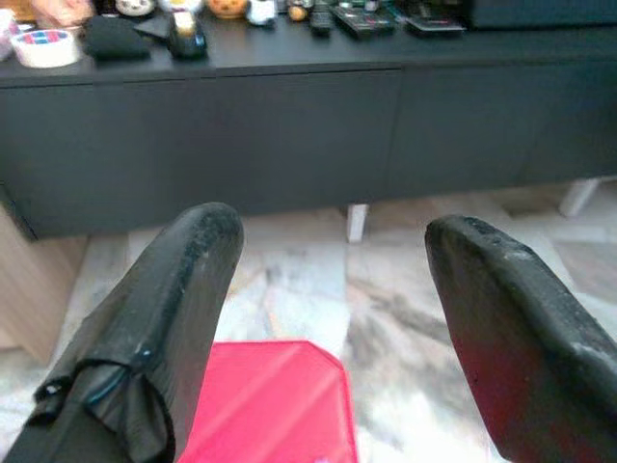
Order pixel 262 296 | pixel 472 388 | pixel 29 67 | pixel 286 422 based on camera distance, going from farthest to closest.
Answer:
pixel 262 296
pixel 29 67
pixel 286 422
pixel 472 388

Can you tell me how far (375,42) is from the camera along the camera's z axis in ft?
2.612

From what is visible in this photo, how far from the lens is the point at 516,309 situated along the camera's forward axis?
63 mm

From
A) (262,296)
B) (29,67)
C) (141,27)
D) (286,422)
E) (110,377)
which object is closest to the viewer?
(110,377)

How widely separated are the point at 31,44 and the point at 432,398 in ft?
3.224

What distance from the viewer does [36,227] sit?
0.807 metres

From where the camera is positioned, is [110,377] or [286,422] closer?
[110,377]

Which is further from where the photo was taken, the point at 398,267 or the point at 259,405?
the point at 398,267

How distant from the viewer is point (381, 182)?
920 millimetres

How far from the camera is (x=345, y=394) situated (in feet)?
1.236

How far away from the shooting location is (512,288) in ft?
0.213

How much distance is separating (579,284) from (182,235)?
1.277 meters

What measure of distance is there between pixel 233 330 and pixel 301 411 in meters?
0.607

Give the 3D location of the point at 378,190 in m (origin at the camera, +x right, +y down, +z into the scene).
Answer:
(0.169, -0.087, 0.934)

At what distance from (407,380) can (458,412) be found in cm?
11.6

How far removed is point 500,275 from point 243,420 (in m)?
0.345

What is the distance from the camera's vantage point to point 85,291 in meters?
1.007

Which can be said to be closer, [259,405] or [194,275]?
[194,275]

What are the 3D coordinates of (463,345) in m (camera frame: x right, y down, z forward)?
(0.033, 0.025, 0.083)

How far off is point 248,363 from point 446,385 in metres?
0.616

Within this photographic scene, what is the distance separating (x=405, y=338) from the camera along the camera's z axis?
0.931 m

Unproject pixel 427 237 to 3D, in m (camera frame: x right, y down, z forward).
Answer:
(0.032, 0.003, 0.105)

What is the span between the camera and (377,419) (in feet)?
2.604
